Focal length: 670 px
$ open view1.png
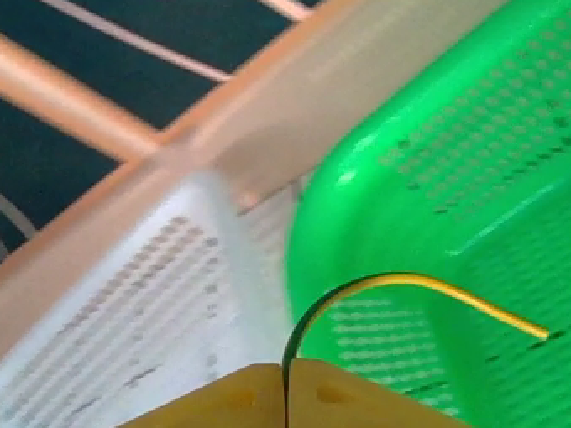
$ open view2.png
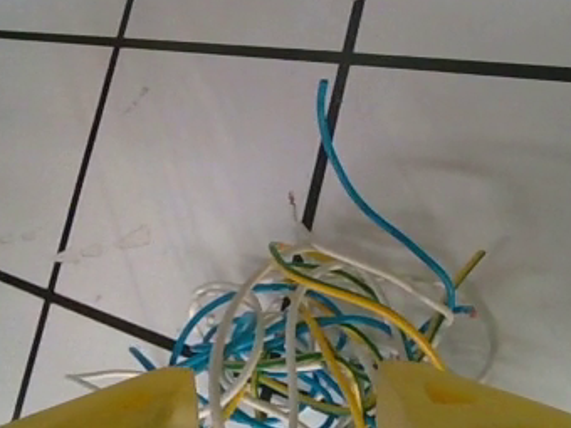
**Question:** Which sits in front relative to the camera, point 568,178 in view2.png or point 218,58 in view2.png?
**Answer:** Point 568,178 in view2.png

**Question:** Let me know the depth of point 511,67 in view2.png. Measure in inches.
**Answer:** 6.9 inches

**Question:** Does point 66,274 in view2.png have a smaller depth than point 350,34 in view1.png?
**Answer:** Yes

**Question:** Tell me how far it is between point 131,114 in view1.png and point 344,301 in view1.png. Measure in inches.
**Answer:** 8.6 inches

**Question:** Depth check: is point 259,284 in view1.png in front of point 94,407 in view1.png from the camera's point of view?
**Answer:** Yes

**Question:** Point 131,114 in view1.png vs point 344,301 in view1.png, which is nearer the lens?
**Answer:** Point 344,301 in view1.png

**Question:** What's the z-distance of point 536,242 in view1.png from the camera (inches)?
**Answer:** 14.0 inches

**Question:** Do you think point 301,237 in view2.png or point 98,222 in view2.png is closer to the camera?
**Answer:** Point 301,237 in view2.png

